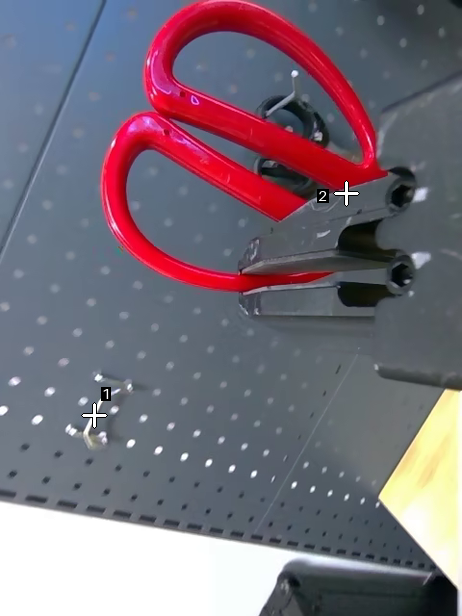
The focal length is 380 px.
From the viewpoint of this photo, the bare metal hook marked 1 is 292 millimetres away.
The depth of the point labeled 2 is 75 millimetres.
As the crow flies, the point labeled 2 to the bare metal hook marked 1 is 274 millimetres.
